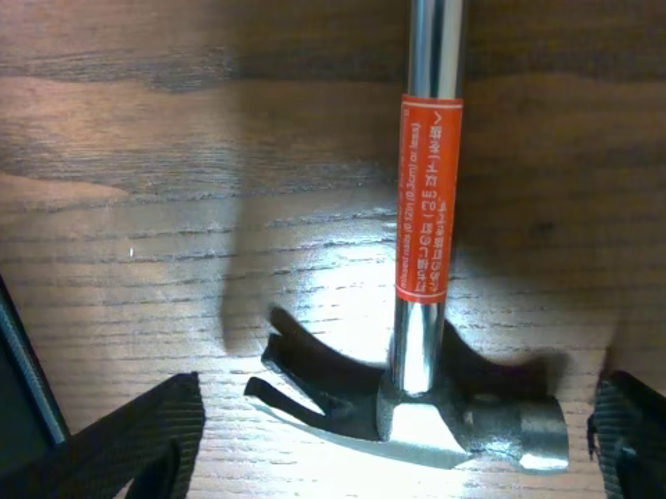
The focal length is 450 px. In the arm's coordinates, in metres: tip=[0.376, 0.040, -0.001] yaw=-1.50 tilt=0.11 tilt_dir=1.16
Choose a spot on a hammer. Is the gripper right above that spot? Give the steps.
Hammer: at (419, 416)
Spot straight below the gripper: (373, 412)
Gap right in the image ≈ 0.010 m
Gap up in the image ≈ 0.002 m
Image right, in the arm's axes = (cos(yaw), sin(yaw)) = (cos(-1.50), sin(-1.50)) = (0.071, -0.997)
Image up, in the arm's axes = (-sin(yaw), cos(yaw)) = (0.997, 0.071)
Move = gap right * image right + gap up * image up = 0.010 * (0.071, -0.997) + 0.002 * (0.997, 0.071) = (0.003, -0.010) m
Goal = tip + move = (0.376, 0.040) + (0.003, -0.010) = (0.379, 0.030) m
Length of the move = sqrt(0.003^2 + (-0.010)^2) = 0.010 m
Lined up (within 0.02 m)? 0.010 < 0.02, so yes
